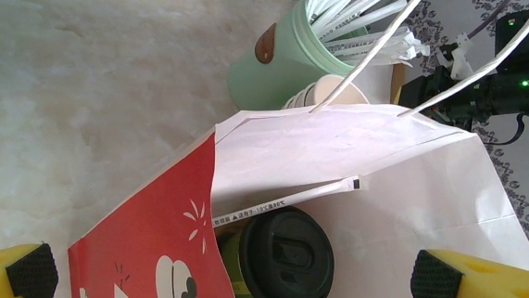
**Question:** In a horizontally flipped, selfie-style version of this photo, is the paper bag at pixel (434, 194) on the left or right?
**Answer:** left

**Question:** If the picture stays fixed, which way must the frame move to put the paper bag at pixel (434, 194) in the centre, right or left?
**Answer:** right

